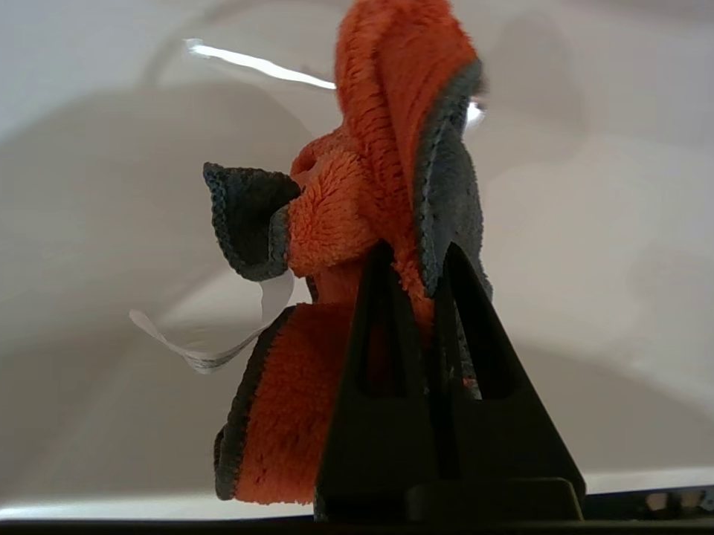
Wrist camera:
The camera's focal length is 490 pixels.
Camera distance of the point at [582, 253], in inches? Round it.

about 15 in

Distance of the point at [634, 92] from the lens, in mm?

about 350 mm

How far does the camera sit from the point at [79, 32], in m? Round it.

about 0.25 m

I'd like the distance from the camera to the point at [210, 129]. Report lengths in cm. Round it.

about 28 cm

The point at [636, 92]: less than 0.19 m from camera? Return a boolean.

false

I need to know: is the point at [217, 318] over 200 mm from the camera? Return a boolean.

true

